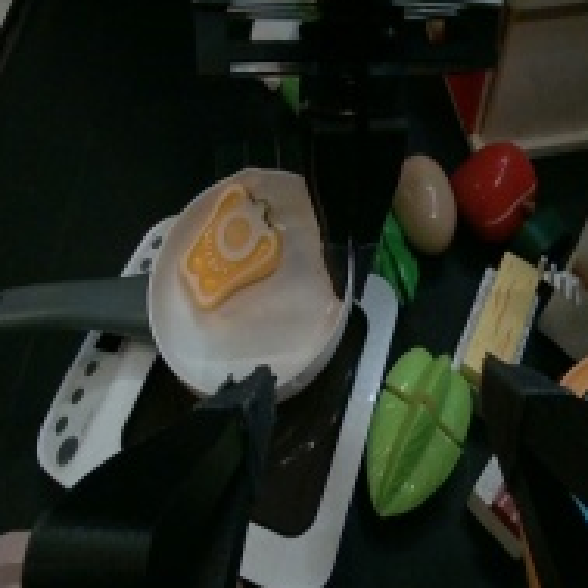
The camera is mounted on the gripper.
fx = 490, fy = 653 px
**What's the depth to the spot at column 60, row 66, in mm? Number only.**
486

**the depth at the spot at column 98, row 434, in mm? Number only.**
279

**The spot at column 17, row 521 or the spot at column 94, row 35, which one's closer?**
spot at column 17, row 521

